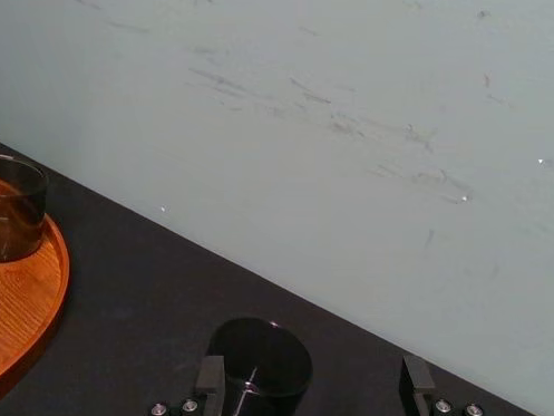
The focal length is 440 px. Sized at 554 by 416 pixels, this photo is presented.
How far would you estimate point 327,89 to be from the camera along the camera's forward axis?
39.1cm

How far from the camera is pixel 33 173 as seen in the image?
0.363 meters

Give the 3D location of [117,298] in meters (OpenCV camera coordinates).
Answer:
(-0.128, 0.073, 0.356)

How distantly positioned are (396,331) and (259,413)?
9.06 inches

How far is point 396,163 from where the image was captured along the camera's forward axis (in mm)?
388

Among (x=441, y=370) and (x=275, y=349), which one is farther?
(x=441, y=370)

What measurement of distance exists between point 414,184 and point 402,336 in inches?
6.16

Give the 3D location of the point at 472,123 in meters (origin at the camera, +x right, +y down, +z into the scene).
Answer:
(0.161, -0.070, 0.359)

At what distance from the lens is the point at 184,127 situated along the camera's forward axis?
449 millimetres

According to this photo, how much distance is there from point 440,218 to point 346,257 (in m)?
0.097

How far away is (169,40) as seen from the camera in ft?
1.407

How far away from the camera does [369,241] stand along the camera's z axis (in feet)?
1.364

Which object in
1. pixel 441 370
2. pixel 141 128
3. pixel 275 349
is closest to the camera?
pixel 275 349

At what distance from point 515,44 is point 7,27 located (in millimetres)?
496

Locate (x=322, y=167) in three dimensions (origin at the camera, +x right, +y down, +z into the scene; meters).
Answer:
(0.043, -0.037, 0.412)

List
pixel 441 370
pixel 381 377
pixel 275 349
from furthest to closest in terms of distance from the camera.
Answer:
pixel 441 370, pixel 381 377, pixel 275 349

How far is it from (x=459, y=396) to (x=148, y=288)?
299 mm

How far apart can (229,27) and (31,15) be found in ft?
0.726

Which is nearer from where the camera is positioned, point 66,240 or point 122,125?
point 66,240

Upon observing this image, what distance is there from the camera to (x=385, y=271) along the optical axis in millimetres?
418

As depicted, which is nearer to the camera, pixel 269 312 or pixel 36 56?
pixel 269 312

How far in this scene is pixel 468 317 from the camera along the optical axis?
0.403 metres

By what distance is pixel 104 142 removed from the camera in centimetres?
48.6
